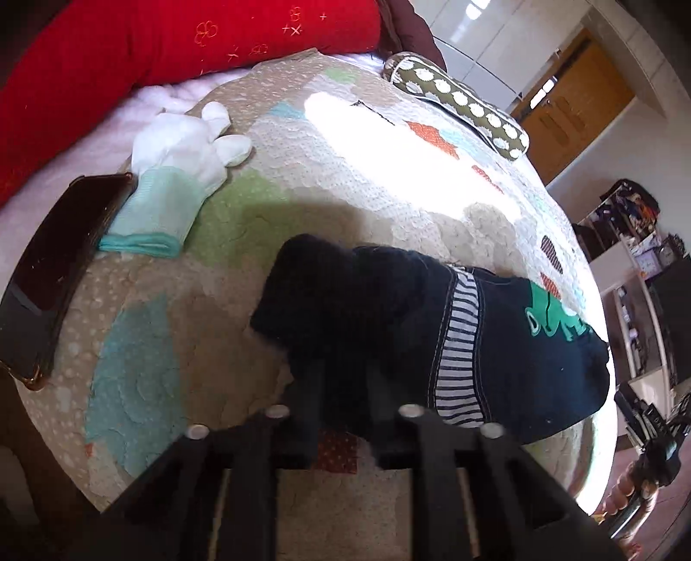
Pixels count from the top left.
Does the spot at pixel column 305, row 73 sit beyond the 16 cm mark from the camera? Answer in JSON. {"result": true}
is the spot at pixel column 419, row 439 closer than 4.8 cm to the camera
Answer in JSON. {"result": false}
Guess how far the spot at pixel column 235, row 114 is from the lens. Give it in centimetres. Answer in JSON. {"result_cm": 20.8}
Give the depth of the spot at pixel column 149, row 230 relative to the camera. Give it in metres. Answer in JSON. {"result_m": 0.118}
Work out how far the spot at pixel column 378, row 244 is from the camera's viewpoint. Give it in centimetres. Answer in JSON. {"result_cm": 20.5}
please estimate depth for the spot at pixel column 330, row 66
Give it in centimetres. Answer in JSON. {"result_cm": 38.5}
